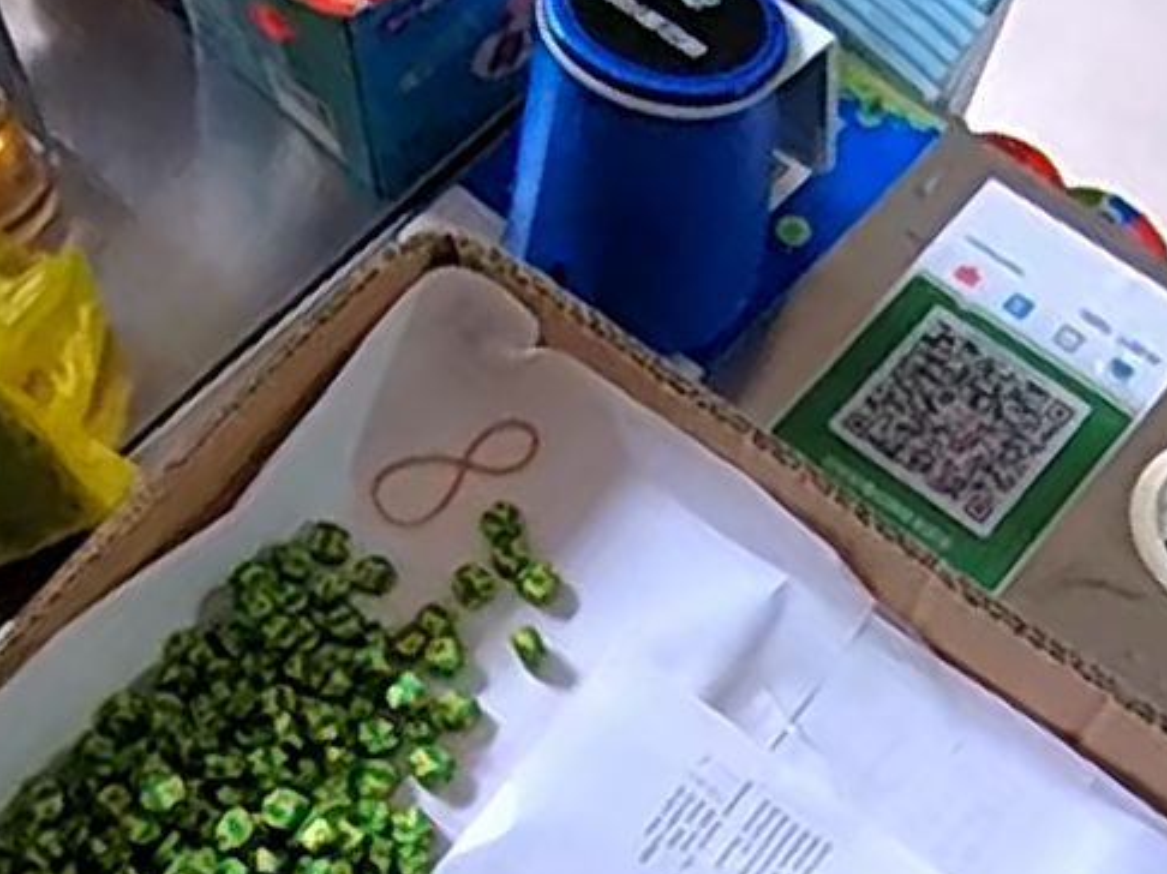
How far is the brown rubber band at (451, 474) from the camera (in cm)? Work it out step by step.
Opposite edges: (373, 510), (538, 428)
Physical span ≈ 6.0 cm
Apparent span = √((538 - 373)² + (510 - 428)²) = 184 px
Focal length ≈ 1650 px
Depth = focal length × physical span / apparent span = 1650 × 6.0 / 184 = 53.8 cm
